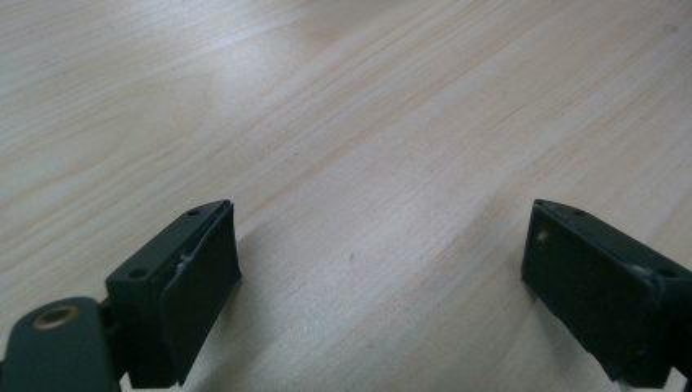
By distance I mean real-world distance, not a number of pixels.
direct distance the spot at pixel [467, 170]–the spot at pixel [261, 288] = 3 inches
viewer distance to the spot at pixel [90, 95] = 5 inches
proximity winner the spot at pixel [472, 146] vs the spot at pixel [261, 288] = The spot at pixel [261, 288]
the spot at pixel [560, 190] camera distance = 5 inches
